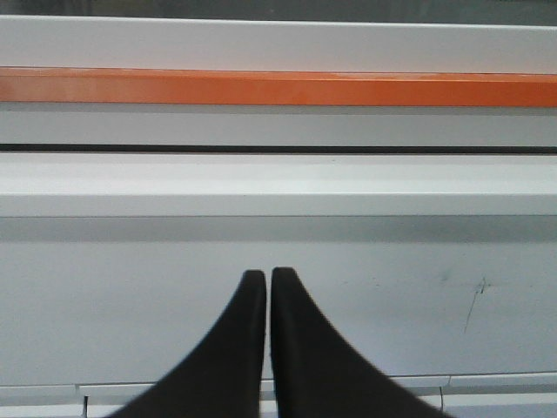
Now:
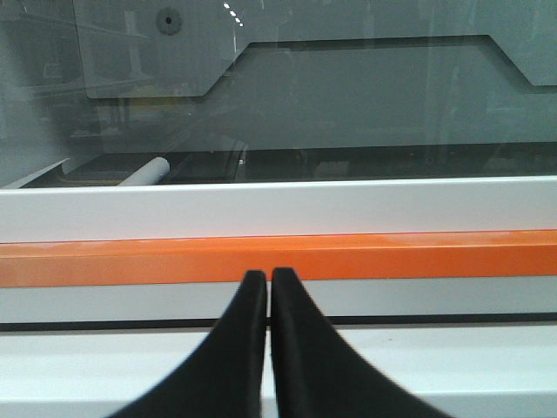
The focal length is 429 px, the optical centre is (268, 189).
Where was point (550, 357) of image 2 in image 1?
[457, 174]
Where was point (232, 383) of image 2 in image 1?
on the gripper
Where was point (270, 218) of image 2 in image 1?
[238, 53]
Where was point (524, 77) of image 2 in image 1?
out of view
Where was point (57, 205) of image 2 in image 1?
[46, 31]
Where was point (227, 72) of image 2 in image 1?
out of view
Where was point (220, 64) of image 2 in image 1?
out of view
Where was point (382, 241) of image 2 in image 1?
[332, 76]
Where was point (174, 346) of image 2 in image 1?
[155, 162]
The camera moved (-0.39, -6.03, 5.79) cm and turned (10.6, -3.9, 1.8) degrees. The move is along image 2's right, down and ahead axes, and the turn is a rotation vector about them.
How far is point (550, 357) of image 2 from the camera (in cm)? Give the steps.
In image 1: (457, 174)
Lens distortion: small
Without the rotation = (457, 174) rotated by (-10.6, 3.9, -1.8) degrees = (496, 248)
Parallax in y = 248 - 357 = -109 px
Pixels from centre = 248 - 189 = 59 px
Depth = (focal length * move down - pixels from centre * move ahead) / parallax = (429 * (-6.03) - 59 * 5.79) / (-109) = (-2586.87 - 341.61) / (-109) = -2928.48 / (-109) = 26.9 cm
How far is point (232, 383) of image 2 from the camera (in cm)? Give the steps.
In image 1: it moves with the camera, so can't triangulate
Depth ≈ 6.6 cm
